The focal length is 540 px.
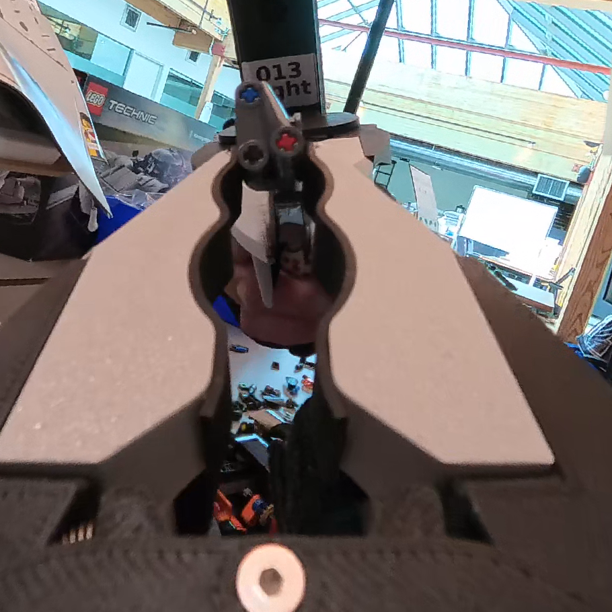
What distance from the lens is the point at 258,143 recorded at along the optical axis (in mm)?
118

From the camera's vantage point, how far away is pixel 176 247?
9.5 centimetres

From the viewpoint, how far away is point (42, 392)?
2.84 inches

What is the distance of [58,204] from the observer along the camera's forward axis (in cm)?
69.2

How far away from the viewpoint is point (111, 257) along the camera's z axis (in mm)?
92

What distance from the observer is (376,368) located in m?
0.08
